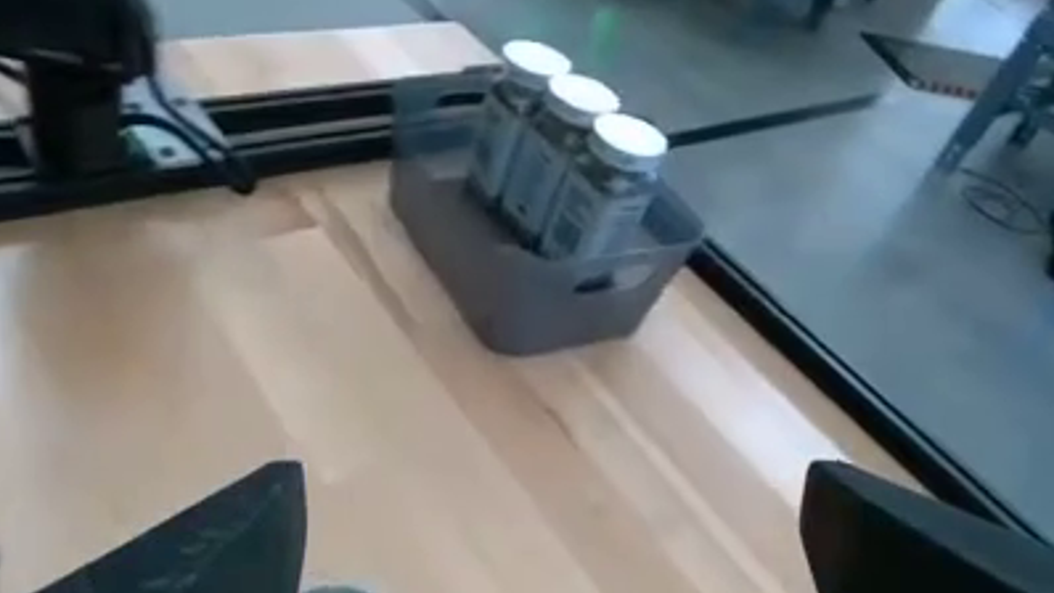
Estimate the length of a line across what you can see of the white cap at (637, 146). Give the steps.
Real span ≈ 4.4 cm
Opposite edges: (594, 132), (664, 156)
Span in pixels = √((664 - 594)² + (156 - 132)²) = 74 px
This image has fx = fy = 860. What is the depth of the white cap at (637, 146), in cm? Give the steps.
Distance = focal length × real span / span in pixels = 860 × 4.4 / 74 = 51.1 cm
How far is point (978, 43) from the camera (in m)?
4.050
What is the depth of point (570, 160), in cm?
54.3
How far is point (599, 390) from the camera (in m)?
0.529
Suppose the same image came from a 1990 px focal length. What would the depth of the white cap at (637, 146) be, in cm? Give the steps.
Distance = focal length × real span / span in pixels = 1990 × 4.4 / 74 = 118.3 cm
